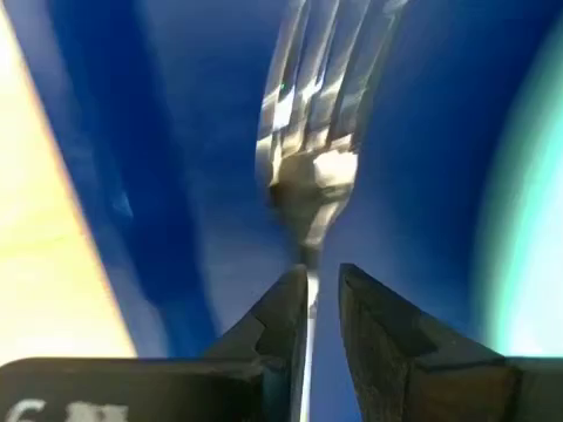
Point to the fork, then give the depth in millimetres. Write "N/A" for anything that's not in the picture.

(309, 106), 100 mm

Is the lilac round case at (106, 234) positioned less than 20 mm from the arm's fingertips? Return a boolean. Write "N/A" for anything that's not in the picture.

N/A

